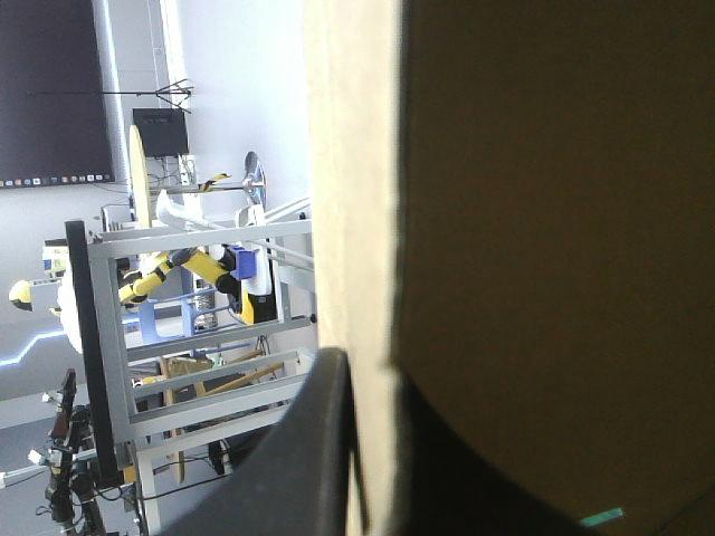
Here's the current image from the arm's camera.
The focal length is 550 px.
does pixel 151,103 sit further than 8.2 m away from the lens no
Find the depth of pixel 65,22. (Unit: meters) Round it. 3.9 m
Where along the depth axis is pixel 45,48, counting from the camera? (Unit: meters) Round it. 3.8 m
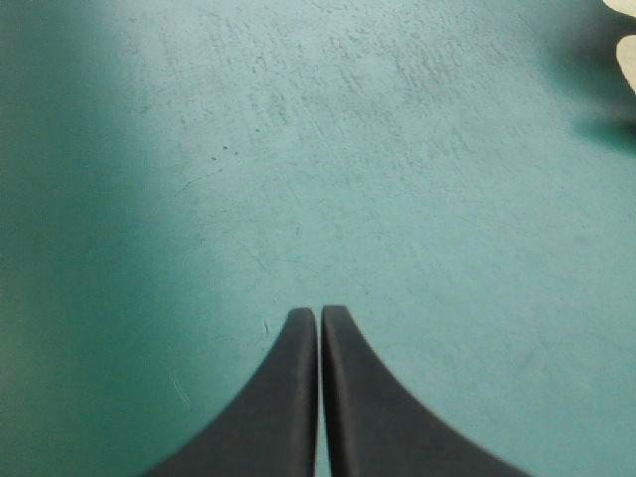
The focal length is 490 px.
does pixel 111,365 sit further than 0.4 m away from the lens no
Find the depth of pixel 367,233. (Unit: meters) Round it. 0.3 m
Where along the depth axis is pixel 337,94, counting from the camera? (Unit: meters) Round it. 0.4 m
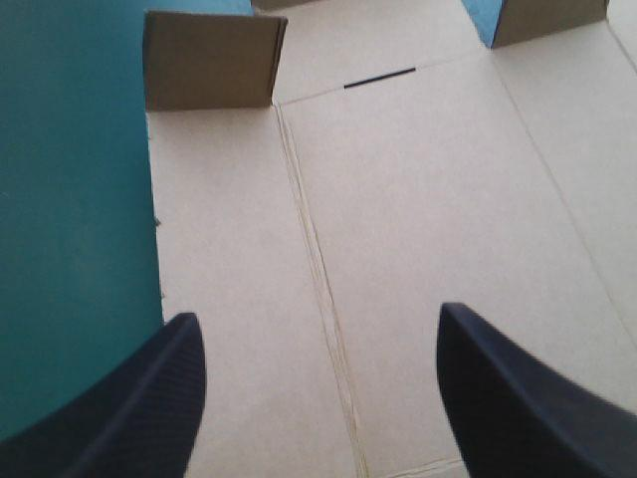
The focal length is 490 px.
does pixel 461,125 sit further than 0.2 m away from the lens yes
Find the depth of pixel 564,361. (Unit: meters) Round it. 0.3 m
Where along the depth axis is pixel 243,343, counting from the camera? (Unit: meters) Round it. 0.3 m
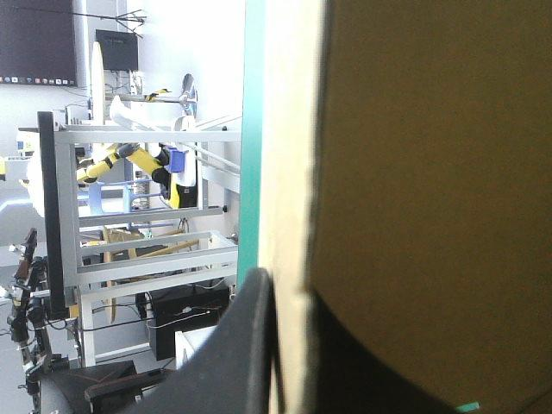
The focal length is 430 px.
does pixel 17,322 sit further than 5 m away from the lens no
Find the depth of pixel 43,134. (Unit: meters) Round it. 1.5 m
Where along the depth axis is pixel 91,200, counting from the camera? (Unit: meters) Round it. 3.5 m
